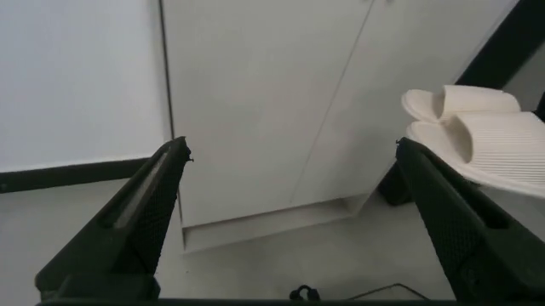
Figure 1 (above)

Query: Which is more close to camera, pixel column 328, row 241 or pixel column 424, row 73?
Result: pixel column 424, row 73
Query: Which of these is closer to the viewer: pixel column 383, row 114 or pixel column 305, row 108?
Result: pixel column 305, row 108
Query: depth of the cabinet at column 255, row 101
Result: 43.3 cm
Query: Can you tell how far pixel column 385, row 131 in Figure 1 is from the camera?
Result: 61.8 cm
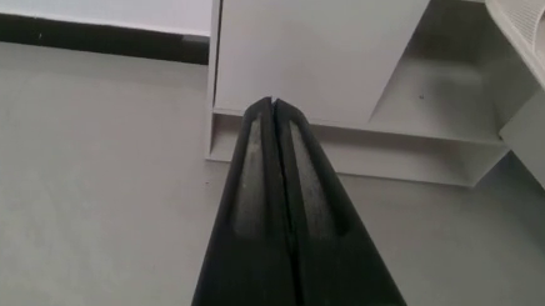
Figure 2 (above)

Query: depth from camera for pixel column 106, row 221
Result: 69.5 cm
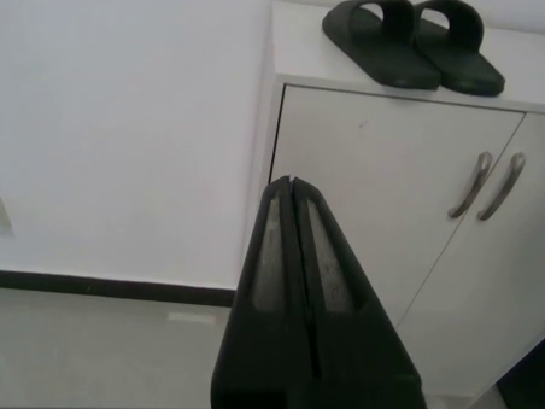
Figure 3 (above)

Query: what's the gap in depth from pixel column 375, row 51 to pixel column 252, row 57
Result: 25.2 cm
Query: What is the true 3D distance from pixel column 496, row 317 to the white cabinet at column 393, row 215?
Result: 34.7 cm
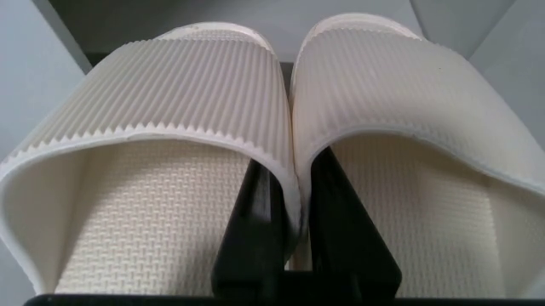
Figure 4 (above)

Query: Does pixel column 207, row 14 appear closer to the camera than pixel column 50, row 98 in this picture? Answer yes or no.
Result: no
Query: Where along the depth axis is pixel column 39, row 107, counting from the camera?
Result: 22.9 cm
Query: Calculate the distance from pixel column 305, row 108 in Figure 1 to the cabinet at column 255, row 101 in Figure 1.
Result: 10.1 cm
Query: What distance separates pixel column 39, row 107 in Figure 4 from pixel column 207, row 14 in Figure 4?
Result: 17.7 cm
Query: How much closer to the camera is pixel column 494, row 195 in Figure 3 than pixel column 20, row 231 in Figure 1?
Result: 16.0 cm
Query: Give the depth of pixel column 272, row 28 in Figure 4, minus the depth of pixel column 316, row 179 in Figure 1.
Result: -41.2 cm
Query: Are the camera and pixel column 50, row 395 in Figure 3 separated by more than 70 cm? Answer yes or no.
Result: yes
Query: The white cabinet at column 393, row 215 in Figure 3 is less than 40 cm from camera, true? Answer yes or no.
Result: no
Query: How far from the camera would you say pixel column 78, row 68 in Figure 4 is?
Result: 19.4 cm
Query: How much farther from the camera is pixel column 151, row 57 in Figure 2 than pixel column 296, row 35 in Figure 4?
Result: 65.3 cm
